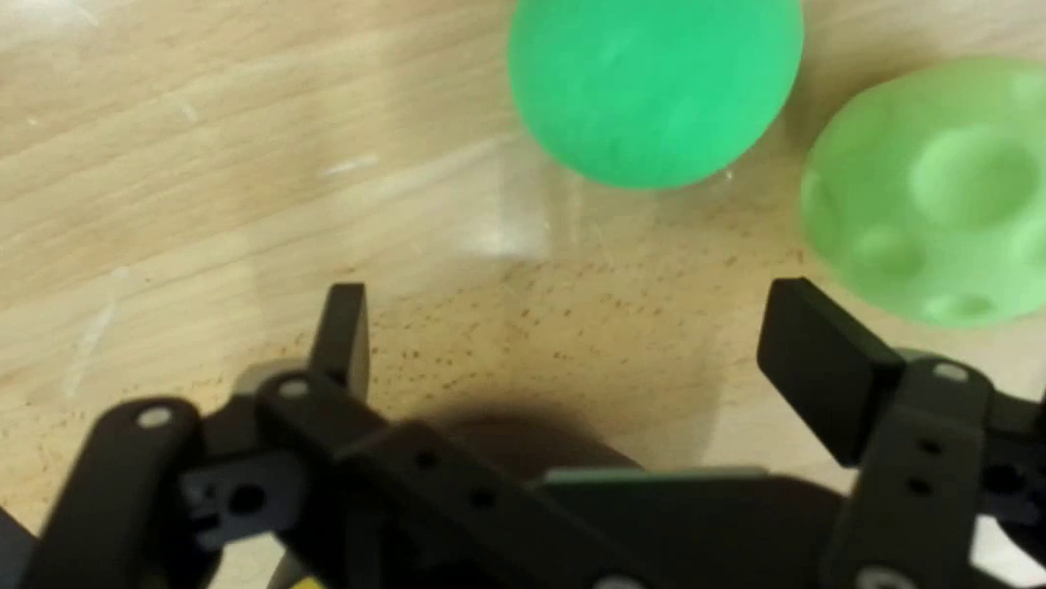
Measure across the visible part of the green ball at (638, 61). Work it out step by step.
Actual size ≈ 5.7 cm
Endpoints: (508, 61), (799, 61)
Apparent size = 799 - 508 = 291 px
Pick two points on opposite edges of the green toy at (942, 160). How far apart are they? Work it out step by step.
Actual size ≈ 5.9 cm
Endpoints: (942, 65), (942, 324)
Apparent size = 324 - 65 = 259 px
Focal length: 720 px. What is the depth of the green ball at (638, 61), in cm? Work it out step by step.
Depth = focal length · actual size / apparent size = 720 · 5.7 / 291 = 14.1 cm
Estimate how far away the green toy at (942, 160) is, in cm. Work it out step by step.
Depth = focal length · actual size / apparent size = 720 · 5.9 / 259 = 16.4 cm
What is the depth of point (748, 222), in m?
0.21
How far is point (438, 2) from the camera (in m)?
0.18
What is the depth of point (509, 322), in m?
0.23
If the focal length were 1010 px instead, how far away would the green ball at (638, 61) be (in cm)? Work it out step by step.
Depth = focal length · actual size / apparent size = 1010 · 5.7 / 291 = 19.8 cm
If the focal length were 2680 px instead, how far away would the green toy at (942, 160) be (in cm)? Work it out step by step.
Depth = focal length · actual size / apparent size = 2680 · 5.9 / 259 = 61.1 cm
